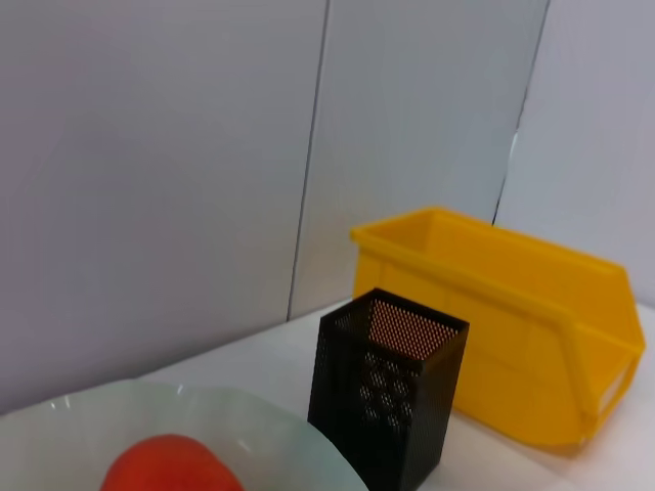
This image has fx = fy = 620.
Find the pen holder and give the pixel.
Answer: (389, 400)
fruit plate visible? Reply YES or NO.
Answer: YES.
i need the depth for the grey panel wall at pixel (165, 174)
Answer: The depth of the grey panel wall at pixel (165, 174) is 44.8 cm.
